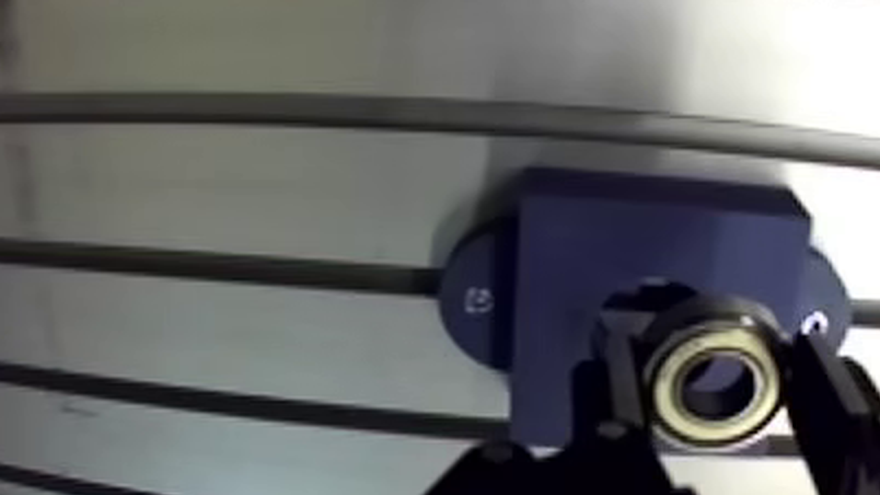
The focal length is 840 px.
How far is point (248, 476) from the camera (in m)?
0.28
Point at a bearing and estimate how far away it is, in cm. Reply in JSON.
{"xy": [714, 371], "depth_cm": 17.8}
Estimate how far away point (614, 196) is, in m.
0.21
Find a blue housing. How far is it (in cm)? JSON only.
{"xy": [587, 261], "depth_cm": 21.3}
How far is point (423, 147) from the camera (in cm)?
22.7
